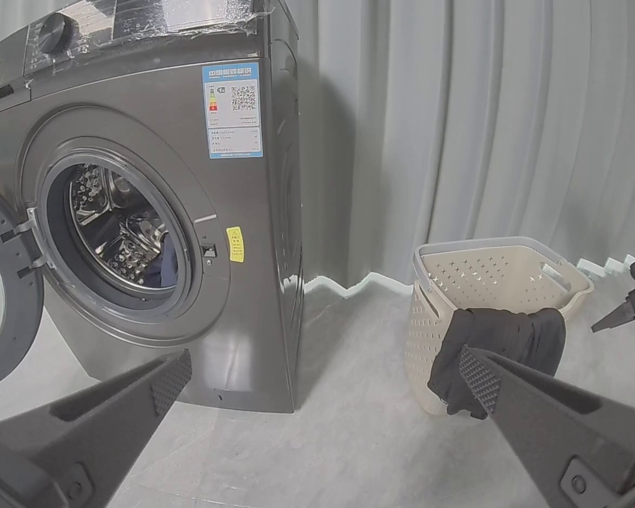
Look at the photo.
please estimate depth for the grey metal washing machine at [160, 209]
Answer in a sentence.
I'd estimate 14.2 inches.
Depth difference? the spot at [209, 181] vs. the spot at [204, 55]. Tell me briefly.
3.3 inches more distance.
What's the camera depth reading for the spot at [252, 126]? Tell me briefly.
11.7 inches, roughly.
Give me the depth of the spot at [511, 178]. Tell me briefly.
33.5 inches from the camera.
